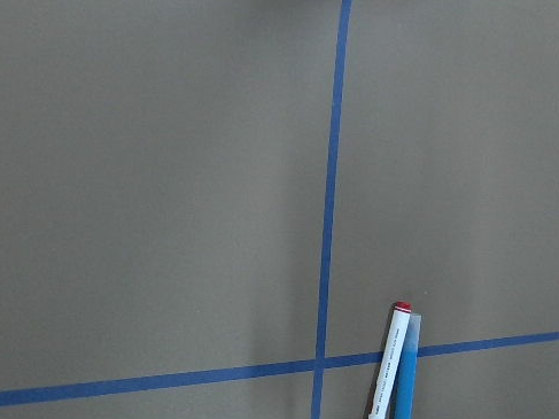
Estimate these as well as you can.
How far is the spot at pixel (331, 95) from where the picture was taken (cm)? 46.3 cm
closer to camera: the spot at pixel (509, 292) or the spot at pixel (140, 287)? the spot at pixel (140, 287)
What's the range from the camera to the spot at pixel (76, 323) (cm)? 36.7 cm
depth from camera for the spot at pixel (127, 31)
Report lengths in cm. 37.0 cm
